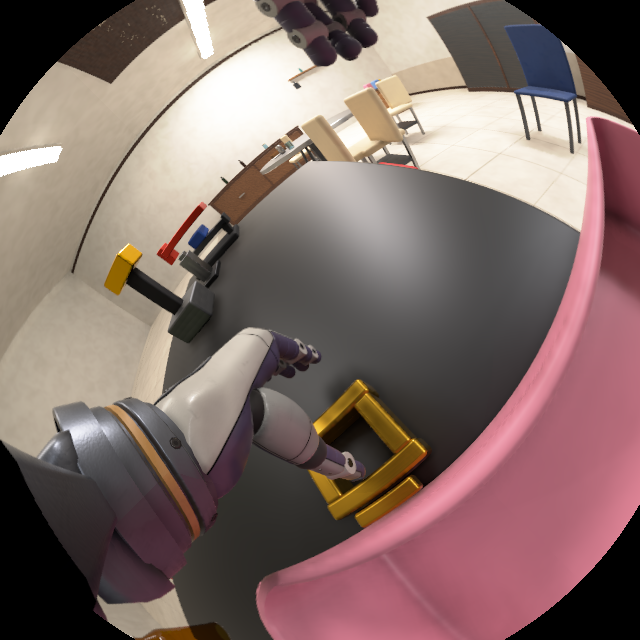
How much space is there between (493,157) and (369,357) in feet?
7.175

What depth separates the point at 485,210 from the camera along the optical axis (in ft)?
0.696

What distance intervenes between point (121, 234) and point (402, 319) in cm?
798.9

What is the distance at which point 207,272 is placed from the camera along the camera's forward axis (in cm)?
72.3

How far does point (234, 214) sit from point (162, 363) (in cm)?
359.2

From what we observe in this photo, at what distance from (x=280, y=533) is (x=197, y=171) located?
6.943 meters

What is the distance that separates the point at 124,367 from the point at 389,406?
25.722 feet

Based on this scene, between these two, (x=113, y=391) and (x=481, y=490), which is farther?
(x=113, y=391)

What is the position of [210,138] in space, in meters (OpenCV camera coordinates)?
(-2.917, -4.835, 4.018)

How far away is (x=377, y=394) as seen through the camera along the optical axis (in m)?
0.191

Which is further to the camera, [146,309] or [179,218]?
[146,309]

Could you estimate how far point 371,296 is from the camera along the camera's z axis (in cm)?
26.4

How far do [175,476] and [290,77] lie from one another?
7493 millimetres

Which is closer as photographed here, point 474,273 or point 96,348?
point 474,273

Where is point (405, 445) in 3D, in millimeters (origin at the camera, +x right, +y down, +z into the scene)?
(62, 91, 135)

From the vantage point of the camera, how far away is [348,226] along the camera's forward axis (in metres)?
0.375

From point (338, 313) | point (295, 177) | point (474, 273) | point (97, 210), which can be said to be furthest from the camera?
point (97, 210)

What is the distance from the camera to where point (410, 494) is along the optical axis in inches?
4.25

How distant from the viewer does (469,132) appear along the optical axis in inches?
57.19

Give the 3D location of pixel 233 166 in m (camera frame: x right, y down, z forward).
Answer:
(-2.377, -4.219, 4.782)

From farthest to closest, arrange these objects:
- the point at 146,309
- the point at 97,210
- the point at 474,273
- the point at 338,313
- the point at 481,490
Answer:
the point at 146,309 → the point at 97,210 → the point at 338,313 → the point at 474,273 → the point at 481,490

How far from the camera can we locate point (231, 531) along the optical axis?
0.628ft

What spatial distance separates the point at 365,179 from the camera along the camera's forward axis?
1.458 ft
